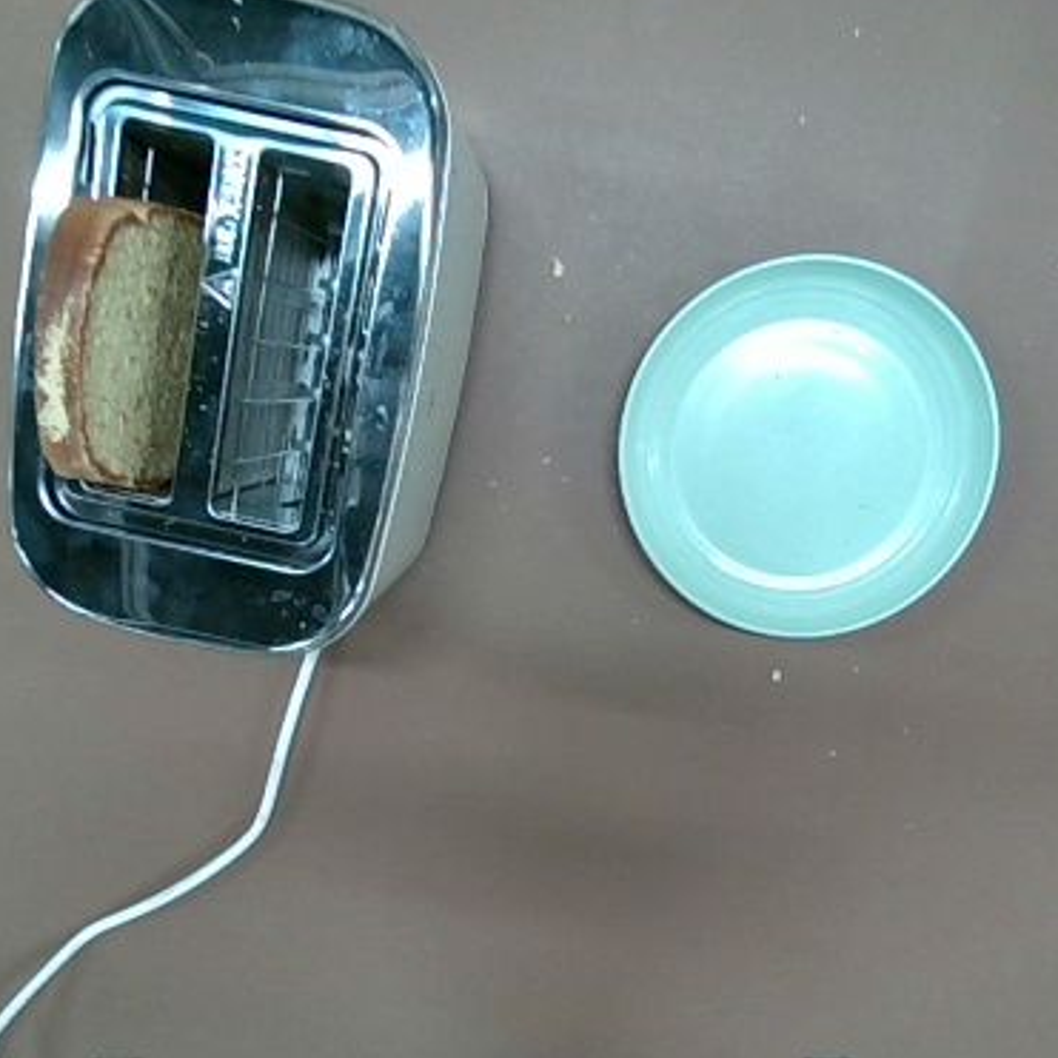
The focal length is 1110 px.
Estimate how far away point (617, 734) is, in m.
0.65
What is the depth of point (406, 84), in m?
0.40
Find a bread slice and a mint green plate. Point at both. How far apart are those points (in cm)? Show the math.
Bread slice: pixel (124, 260), depth ≈ 39.1 cm
Mint green plate: pixel (808, 423), depth ≈ 59.2 cm
Offset across the image ≈ 29.1 cm
Depth offset = 59.2 − 39.1 = 20.1 cm
Total distance = √(offset across the image² + depth offset²) = √(29.1² + 20.1²) = 35.4 cm
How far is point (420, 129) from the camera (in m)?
0.40
